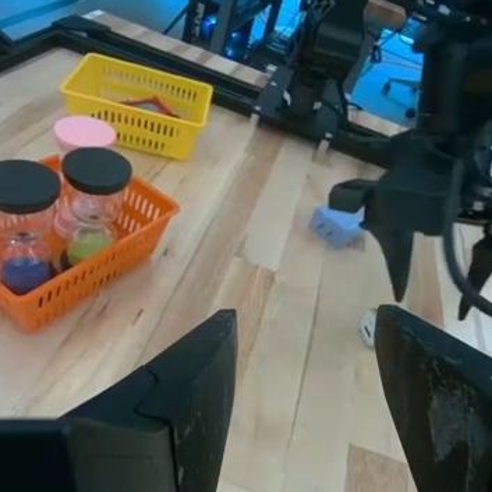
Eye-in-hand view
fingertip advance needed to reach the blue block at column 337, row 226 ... 36.5 centimeters
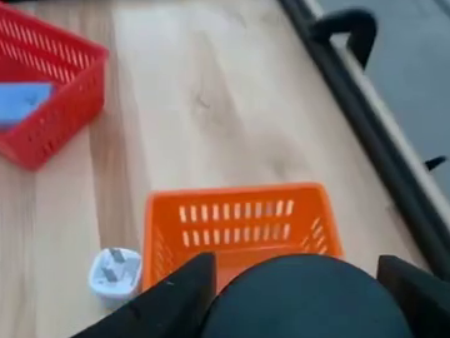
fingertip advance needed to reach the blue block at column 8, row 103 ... 22.6 centimeters
